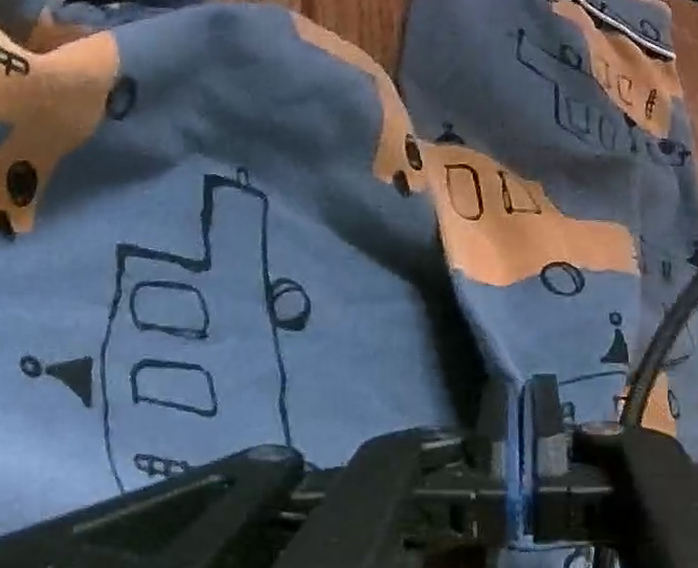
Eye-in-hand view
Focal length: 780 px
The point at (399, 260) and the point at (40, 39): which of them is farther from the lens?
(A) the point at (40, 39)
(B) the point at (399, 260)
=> (B) the point at (399, 260)
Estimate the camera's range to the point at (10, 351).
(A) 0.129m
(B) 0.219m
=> (A) 0.129m
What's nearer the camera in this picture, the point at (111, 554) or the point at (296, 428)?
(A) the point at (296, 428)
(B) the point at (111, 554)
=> (B) the point at (111, 554)
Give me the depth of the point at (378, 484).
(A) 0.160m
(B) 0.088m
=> (B) 0.088m
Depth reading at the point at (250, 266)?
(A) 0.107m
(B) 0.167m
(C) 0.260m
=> (B) 0.167m
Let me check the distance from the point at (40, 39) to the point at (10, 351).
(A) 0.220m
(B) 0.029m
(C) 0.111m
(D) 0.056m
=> (D) 0.056m
